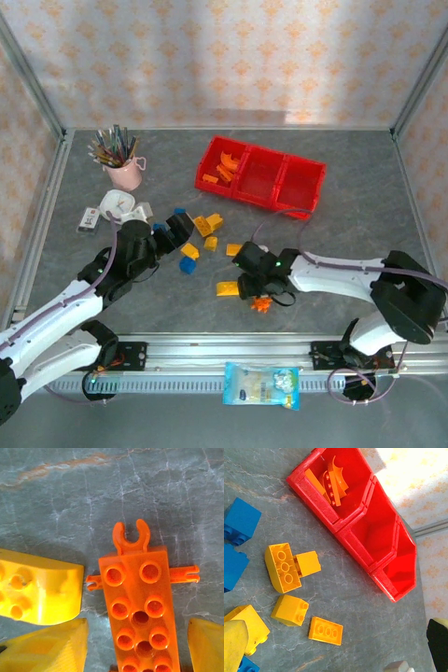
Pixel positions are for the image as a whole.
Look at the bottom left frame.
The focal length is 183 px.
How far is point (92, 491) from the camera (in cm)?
9.7
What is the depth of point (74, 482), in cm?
9.7
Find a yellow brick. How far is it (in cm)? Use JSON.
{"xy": [31, 589], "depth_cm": 9.3}
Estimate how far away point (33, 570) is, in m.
0.093
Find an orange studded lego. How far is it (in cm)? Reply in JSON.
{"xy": [136, 601], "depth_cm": 8.5}
